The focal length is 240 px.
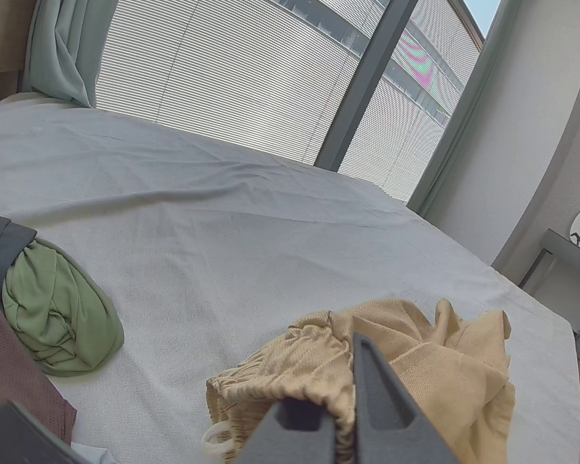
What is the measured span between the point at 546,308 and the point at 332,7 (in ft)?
5.908

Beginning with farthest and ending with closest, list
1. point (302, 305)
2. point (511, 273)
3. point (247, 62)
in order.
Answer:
point (511, 273) > point (247, 62) > point (302, 305)

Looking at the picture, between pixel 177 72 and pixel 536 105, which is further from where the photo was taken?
pixel 536 105

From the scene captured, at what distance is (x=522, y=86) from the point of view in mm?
1183

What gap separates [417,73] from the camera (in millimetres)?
1310

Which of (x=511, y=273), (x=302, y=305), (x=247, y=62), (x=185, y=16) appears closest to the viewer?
(x=302, y=305)

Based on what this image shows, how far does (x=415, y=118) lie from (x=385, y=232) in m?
1.269

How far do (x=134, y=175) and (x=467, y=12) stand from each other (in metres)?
2.444

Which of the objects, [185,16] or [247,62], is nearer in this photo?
[185,16]

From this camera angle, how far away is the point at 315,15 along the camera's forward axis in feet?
3.175

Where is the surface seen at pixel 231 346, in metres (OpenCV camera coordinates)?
(-0.066, 0.123, 0.254)

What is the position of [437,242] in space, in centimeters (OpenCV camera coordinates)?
(62.8, 5.5, 91.9)

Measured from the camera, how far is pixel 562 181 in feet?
4.291

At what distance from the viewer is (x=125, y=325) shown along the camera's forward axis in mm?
226

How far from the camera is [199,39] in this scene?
848 mm

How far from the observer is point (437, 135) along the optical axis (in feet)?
5.547

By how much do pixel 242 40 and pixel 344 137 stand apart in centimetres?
77.3

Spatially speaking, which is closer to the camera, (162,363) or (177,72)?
(162,363)

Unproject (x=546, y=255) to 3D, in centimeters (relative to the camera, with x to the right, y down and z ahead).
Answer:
(229.6, 28.4, 145.3)

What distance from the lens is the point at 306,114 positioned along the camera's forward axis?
4.246ft

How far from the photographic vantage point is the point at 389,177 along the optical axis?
1.728m

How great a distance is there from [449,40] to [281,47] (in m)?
1.371

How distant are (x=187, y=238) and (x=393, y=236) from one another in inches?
24.91
